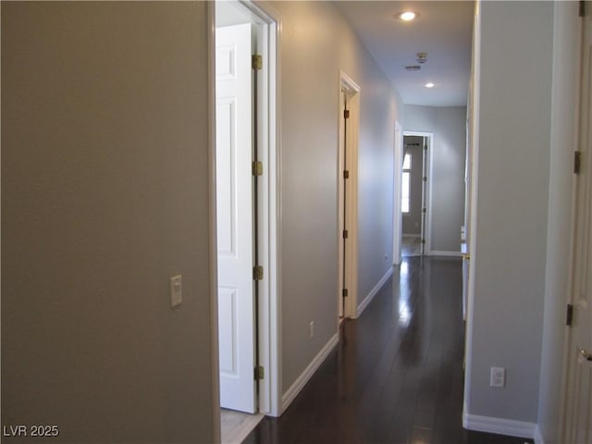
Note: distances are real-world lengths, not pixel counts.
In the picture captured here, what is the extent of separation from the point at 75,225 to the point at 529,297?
2.32 meters

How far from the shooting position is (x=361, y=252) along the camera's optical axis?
513cm

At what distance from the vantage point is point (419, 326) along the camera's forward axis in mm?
4730

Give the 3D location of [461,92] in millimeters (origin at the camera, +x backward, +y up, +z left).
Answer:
(-7641, 2149, -2730)

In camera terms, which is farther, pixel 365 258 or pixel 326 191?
pixel 365 258

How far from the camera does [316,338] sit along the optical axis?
3.63 metres

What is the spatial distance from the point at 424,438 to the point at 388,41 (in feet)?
13.0

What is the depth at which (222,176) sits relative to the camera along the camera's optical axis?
2.76 m

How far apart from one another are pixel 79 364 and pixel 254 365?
1642 millimetres

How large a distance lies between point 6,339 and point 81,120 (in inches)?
23.6

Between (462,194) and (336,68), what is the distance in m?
6.02

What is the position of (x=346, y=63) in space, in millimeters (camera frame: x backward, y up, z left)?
(-4355, 1495, -475)

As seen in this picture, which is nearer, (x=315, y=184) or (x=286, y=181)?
(x=286, y=181)

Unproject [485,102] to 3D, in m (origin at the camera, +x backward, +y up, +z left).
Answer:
(-2.56, 0.66, -1.05)

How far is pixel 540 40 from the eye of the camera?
245 cm

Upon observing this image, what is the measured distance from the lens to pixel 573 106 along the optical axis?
1.95 metres

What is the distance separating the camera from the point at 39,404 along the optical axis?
1.18 meters

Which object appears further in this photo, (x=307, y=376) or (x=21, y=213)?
(x=307, y=376)

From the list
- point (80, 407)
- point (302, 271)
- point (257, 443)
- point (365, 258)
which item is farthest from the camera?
point (365, 258)

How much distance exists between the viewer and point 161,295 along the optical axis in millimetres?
1690

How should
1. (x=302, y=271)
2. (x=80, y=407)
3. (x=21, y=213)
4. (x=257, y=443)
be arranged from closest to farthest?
(x=21, y=213) → (x=80, y=407) → (x=257, y=443) → (x=302, y=271)

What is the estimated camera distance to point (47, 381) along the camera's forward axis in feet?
3.95

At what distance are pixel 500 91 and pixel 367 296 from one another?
3.48 m
